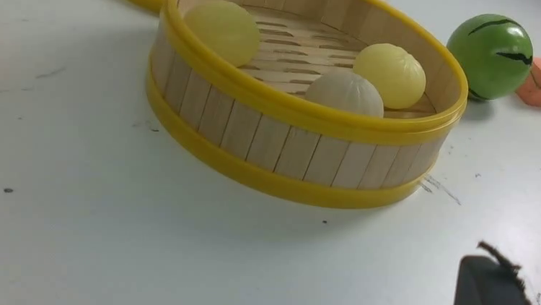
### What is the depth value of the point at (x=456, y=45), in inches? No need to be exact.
23in

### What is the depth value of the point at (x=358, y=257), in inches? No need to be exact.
15in

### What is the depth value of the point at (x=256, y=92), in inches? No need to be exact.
15in

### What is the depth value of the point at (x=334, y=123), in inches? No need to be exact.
15in

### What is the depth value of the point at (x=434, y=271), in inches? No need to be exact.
15in

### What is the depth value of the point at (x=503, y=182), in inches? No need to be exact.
20in

